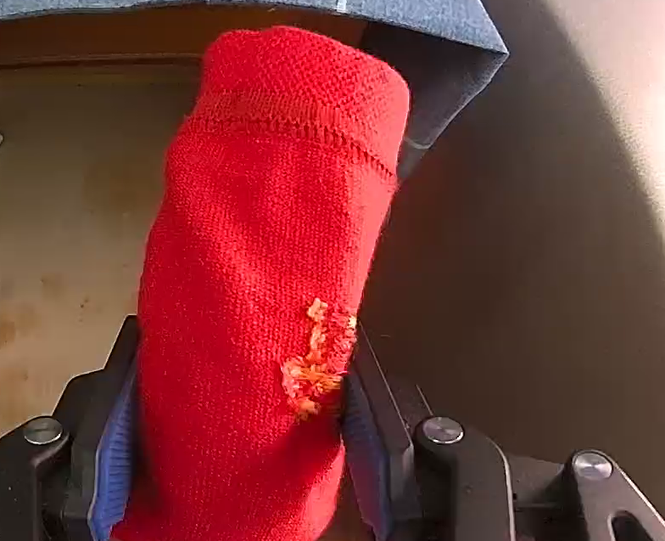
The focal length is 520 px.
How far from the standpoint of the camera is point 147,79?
1.160 feet

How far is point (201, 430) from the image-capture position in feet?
0.293

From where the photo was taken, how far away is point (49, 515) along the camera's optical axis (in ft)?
0.200

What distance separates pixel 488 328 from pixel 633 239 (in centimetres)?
10.9

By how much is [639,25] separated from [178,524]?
28.5 centimetres

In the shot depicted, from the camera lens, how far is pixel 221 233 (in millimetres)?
92

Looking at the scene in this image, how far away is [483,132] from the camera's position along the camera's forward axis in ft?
0.865

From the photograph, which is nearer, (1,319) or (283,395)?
(283,395)

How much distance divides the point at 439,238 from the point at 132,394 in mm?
256

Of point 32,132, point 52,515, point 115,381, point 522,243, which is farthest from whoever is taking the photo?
point 32,132

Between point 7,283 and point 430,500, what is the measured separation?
0.293 meters

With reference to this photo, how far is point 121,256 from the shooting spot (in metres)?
0.301

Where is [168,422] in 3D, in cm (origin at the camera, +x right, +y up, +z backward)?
(-2.9, -2.9, -9.1)

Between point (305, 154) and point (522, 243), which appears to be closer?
point (305, 154)

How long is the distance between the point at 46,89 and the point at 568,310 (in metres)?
0.371

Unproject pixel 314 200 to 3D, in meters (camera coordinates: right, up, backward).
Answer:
(-0.003, 0.013, -0.094)

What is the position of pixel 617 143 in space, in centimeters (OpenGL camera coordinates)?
(11.2, 4.3, -17.4)

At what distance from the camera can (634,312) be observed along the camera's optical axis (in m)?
0.167

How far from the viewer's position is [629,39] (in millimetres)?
204

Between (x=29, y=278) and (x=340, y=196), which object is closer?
(x=340, y=196)

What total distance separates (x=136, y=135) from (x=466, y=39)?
0.263 m

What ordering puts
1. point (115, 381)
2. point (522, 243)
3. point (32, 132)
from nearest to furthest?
point (115, 381) → point (522, 243) → point (32, 132)

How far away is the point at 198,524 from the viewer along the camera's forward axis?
0.092m
